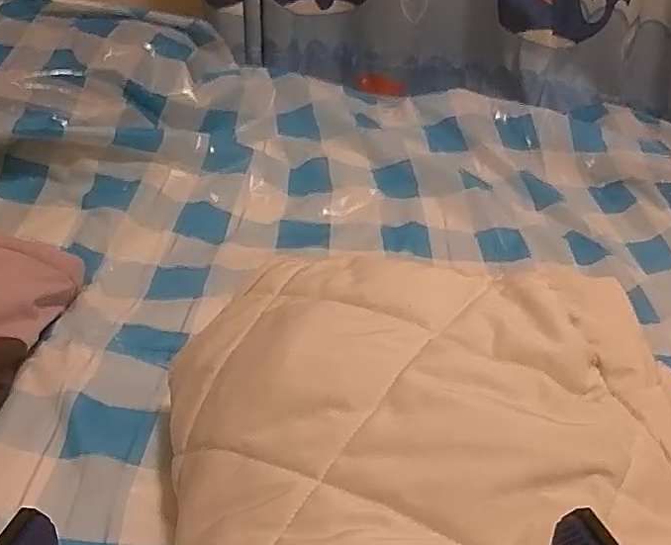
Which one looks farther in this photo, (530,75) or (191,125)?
(530,75)

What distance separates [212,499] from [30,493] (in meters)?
0.154

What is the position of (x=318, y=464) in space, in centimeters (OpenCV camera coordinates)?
(-0.6, 6.7, 20.7)

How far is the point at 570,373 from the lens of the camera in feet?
0.800

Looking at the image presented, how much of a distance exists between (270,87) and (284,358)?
2.107 ft

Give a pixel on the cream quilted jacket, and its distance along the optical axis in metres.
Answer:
[433, 520], 0.184 metres

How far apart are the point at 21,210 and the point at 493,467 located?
566mm

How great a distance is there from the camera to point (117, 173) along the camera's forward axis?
0.645 metres

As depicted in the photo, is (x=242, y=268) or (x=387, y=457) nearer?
(x=387, y=457)

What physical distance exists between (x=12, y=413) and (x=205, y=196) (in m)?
0.370

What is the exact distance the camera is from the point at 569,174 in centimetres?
77.3

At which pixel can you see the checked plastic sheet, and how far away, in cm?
[285, 194], 71.3 cm

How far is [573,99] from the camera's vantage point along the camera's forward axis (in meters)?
1.000

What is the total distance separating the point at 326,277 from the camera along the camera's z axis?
0.308 meters

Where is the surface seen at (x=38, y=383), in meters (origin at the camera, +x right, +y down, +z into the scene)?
(-0.206, 0.073, 0.385)

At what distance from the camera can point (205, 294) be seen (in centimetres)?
53.2

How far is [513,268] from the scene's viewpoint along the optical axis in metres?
0.637

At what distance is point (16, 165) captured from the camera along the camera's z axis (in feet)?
1.992

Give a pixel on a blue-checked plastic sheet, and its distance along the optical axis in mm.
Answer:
(404, 194), 727 mm
